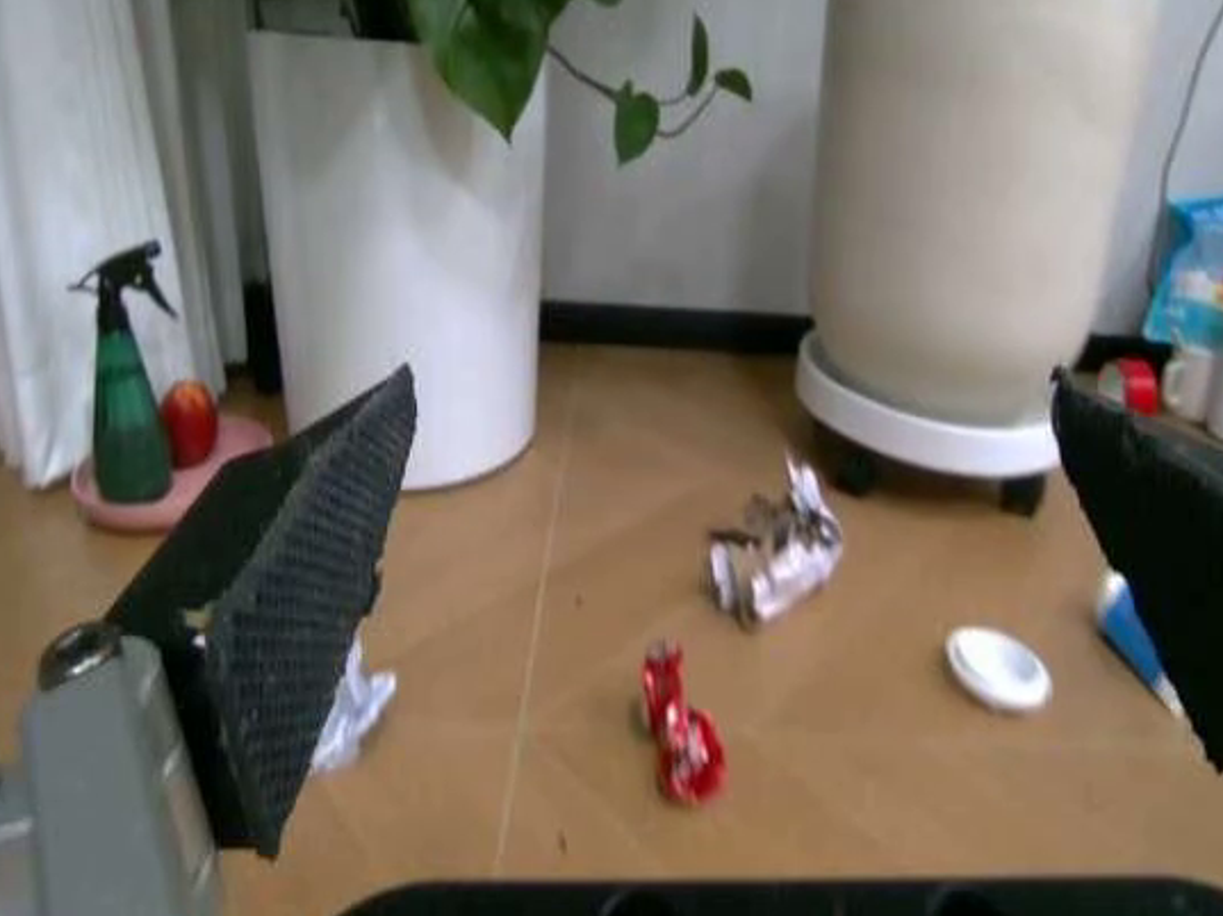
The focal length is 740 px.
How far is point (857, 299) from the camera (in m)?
0.984
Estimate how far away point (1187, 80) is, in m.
1.347
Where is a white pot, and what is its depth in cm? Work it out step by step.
Location: (404, 210)
Edges: (272, 260), (538, 260)
Span in pixels = 538 − 272 = 266 px
Real span ≈ 33.4 cm
Depth = focal length × real span / span in pixels = 740 × 33.4 / 266 = 92.9 cm
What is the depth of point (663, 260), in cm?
142.2
